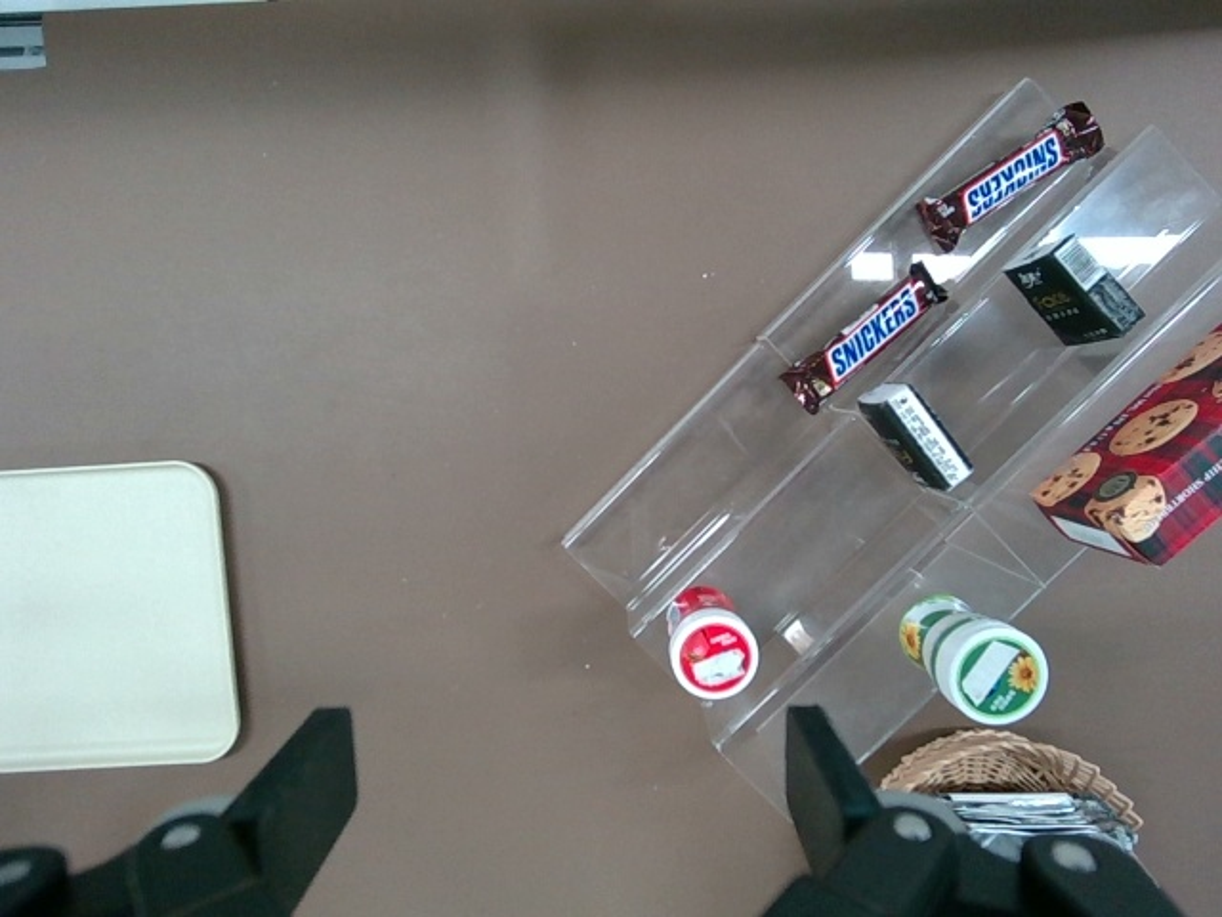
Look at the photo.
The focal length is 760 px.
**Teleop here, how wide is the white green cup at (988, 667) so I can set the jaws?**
Around 4.6 centimetres, I'd say.

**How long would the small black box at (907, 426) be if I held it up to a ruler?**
Estimated 7.6 centimetres.

